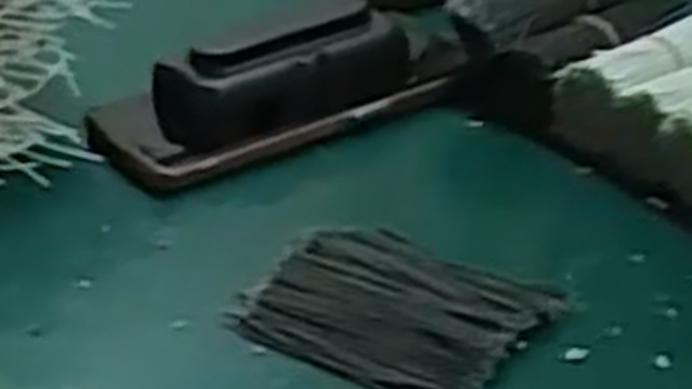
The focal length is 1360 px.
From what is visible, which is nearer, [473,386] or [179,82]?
[473,386]

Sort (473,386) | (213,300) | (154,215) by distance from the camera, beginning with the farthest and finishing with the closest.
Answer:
1. (154,215)
2. (213,300)
3. (473,386)

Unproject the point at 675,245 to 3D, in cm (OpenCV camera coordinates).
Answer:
(11.1, 1.7, 47.2)

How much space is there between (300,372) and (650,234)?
0.140 meters

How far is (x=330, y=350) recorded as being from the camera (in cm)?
42.7

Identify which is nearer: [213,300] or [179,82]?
[213,300]

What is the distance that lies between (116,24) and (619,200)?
0.224m

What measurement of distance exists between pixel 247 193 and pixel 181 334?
106 millimetres

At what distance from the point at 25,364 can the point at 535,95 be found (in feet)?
0.751

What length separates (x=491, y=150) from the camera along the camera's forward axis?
0.541 metres

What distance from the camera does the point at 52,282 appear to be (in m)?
0.475

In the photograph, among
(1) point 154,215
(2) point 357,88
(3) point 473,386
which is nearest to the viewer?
(3) point 473,386

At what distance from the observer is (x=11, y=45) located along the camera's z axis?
0.552 metres

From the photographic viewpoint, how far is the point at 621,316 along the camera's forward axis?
43.8 centimetres

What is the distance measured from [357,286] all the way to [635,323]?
8.8 centimetres

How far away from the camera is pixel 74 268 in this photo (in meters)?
0.482

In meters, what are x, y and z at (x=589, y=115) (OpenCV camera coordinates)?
(0.091, -0.030, 0.523)

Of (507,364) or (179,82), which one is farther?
(179,82)

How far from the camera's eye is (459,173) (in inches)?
21.20

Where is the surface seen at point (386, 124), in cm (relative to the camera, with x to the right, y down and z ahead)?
(1.6, -2.9, 56.6)

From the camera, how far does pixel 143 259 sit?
485 millimetres

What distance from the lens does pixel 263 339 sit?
0.436 m

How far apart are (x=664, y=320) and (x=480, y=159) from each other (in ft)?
0.410
